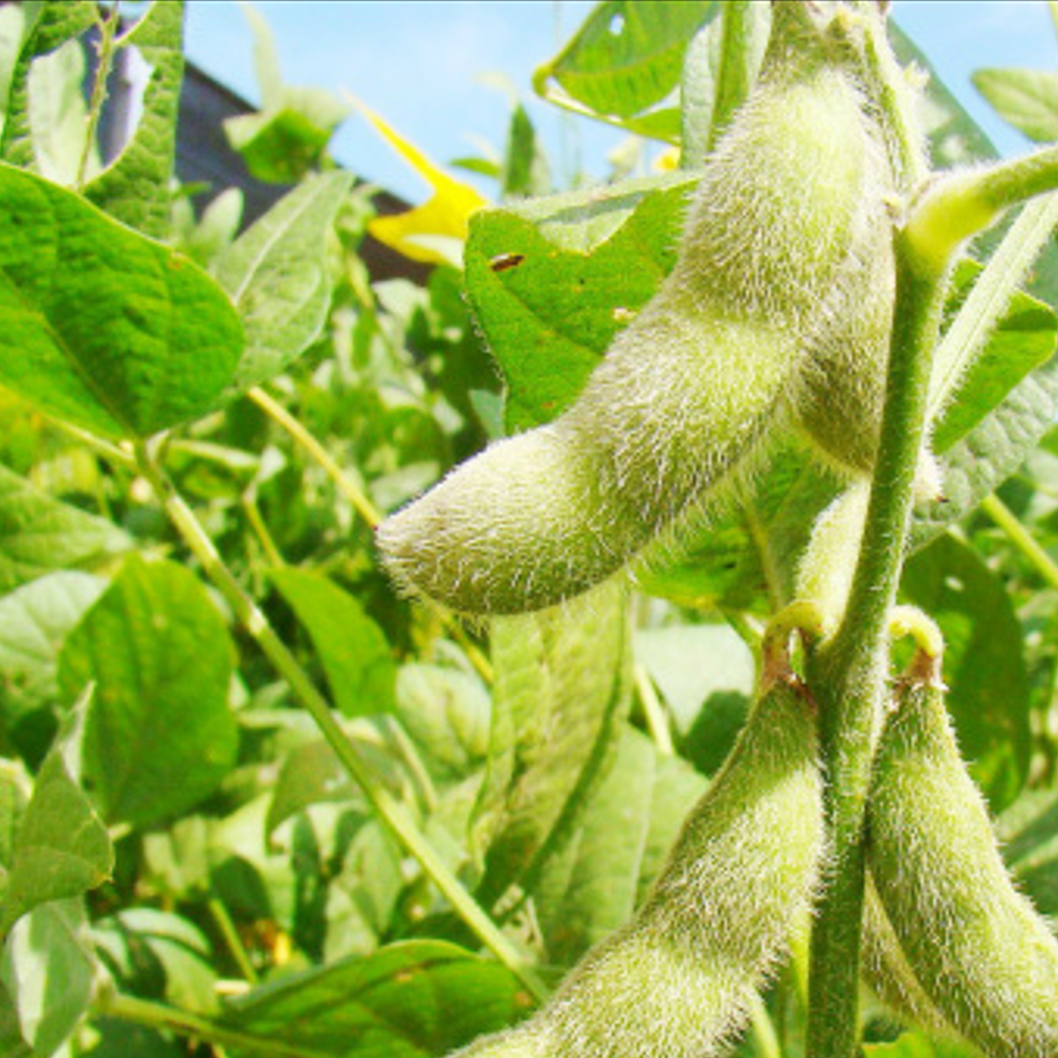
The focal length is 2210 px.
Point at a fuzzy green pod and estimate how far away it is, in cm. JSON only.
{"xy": [672, 360], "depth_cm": 15.0}
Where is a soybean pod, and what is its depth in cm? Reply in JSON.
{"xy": [635, 984], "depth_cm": 15.8}
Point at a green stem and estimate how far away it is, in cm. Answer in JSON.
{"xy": [853, 763], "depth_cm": 16.2}
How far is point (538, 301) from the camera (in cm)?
18.6
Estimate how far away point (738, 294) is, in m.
0.152
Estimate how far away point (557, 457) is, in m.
0.151
